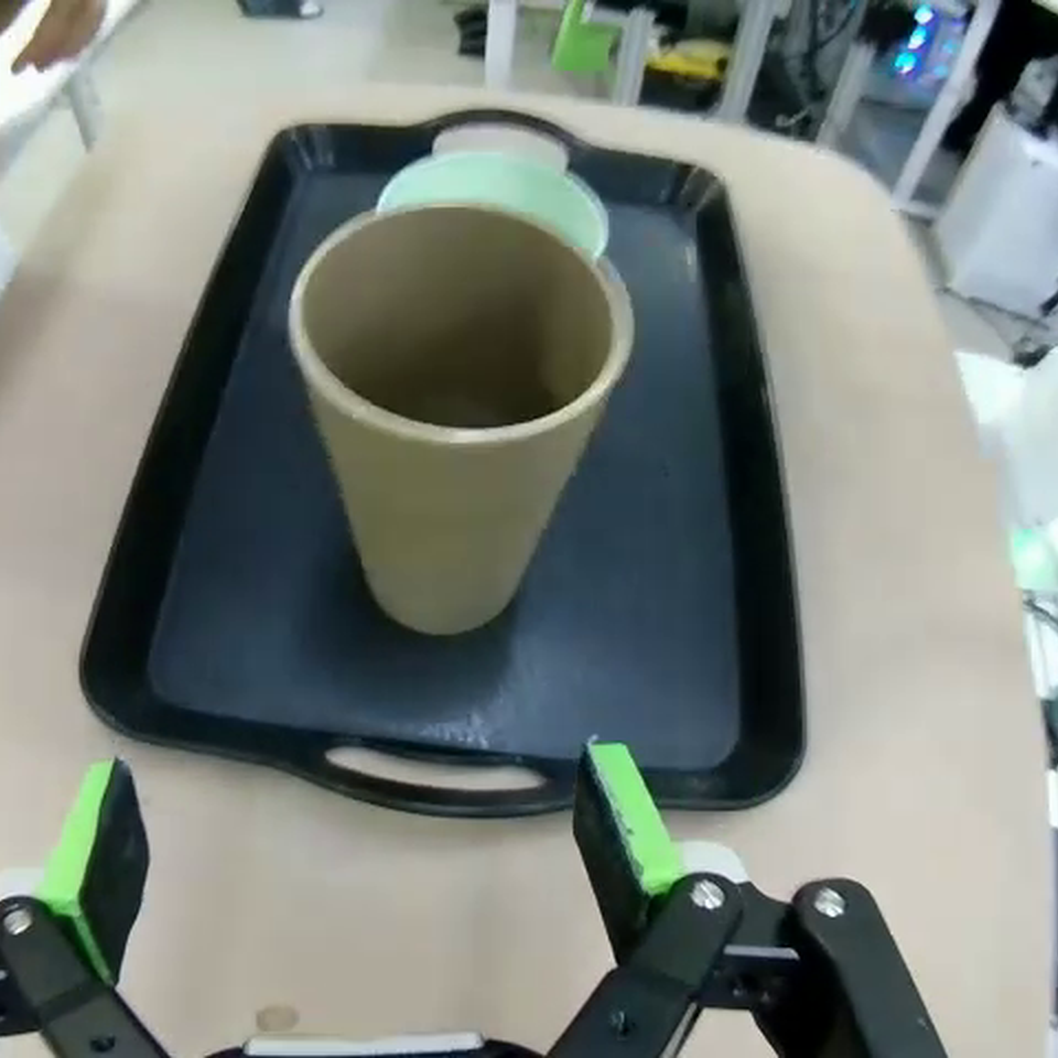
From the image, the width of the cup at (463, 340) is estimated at 85 millimetres.
